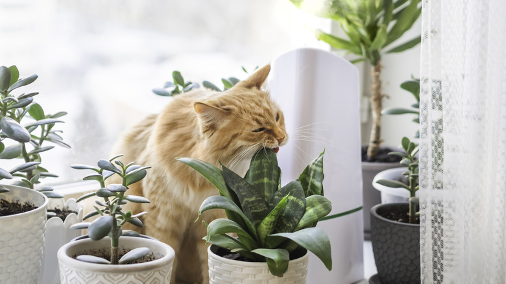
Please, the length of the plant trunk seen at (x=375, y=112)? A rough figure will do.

0.2 m.

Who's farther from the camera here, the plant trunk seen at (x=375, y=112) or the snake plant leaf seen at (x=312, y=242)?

The plant trunk.

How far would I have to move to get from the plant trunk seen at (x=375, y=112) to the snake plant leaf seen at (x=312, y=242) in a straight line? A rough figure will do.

0.7 m.

